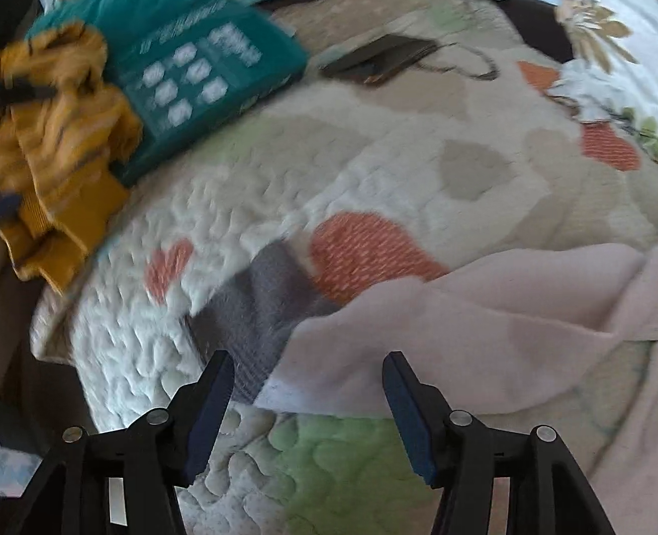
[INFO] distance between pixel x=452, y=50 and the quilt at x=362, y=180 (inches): 10.9
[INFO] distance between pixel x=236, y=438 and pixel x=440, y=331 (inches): 4.3
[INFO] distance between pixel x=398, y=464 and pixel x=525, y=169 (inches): 8.6
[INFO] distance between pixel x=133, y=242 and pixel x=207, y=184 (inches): 2.9
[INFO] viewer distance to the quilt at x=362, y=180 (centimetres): 20.5
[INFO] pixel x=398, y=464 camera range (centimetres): 11.5
